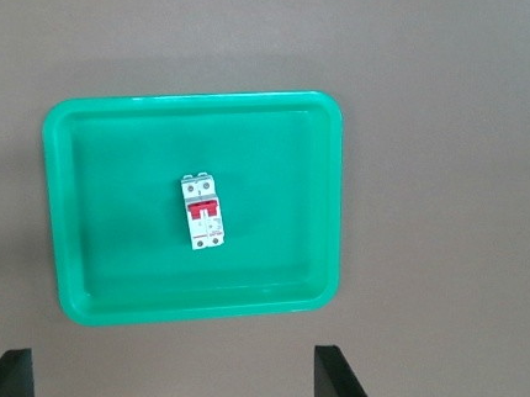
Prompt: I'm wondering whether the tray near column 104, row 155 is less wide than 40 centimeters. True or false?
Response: True

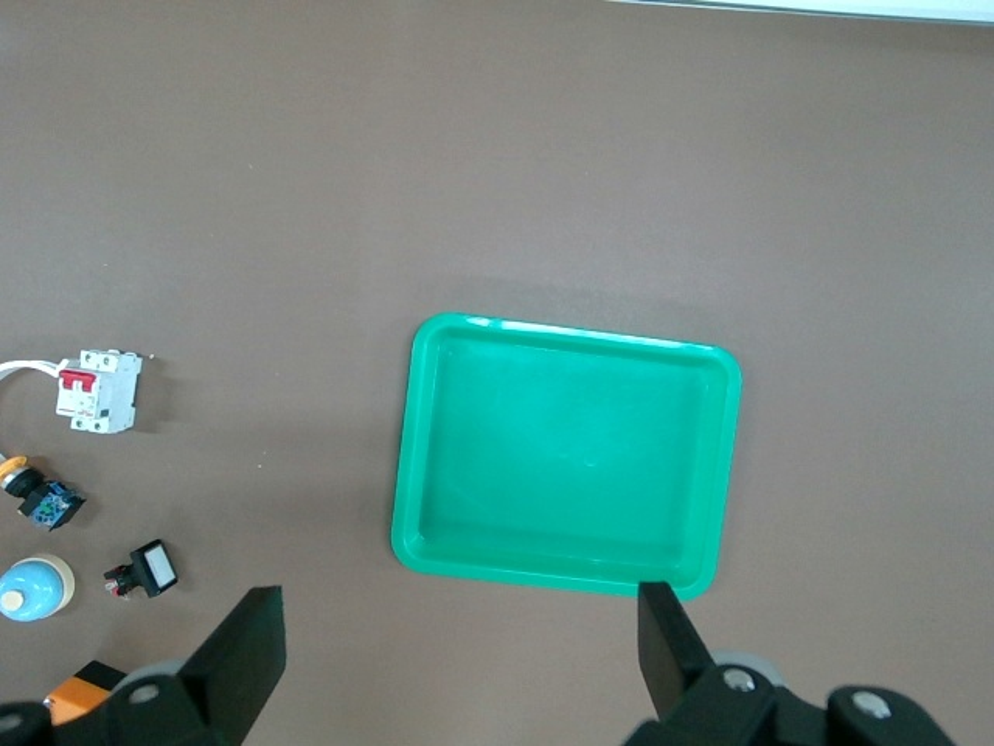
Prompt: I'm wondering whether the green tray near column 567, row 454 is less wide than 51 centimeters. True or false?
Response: True

